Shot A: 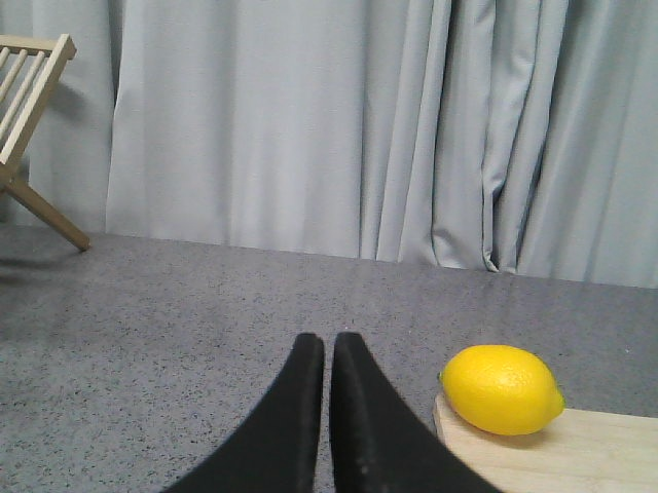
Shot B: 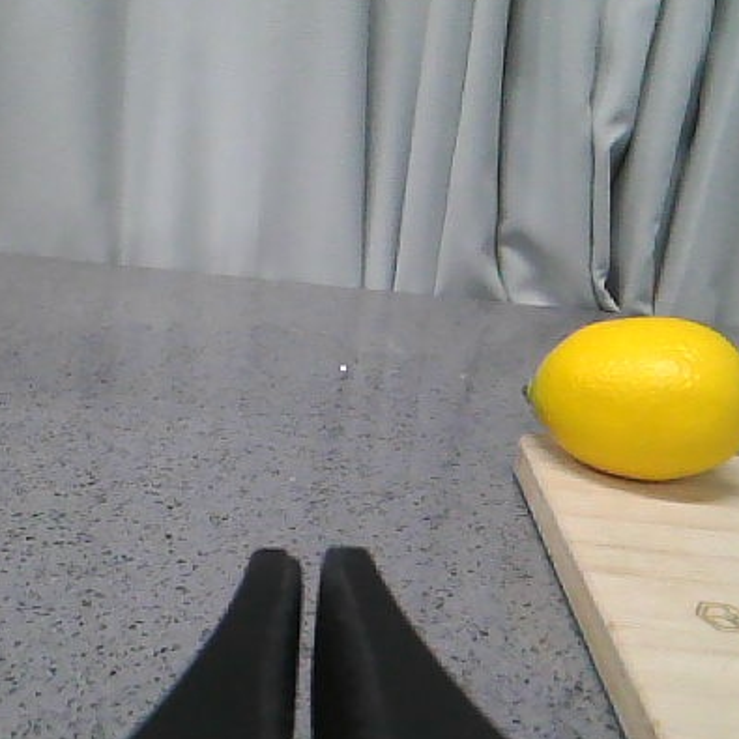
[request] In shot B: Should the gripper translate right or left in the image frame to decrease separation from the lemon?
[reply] right
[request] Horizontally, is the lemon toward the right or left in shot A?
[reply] right
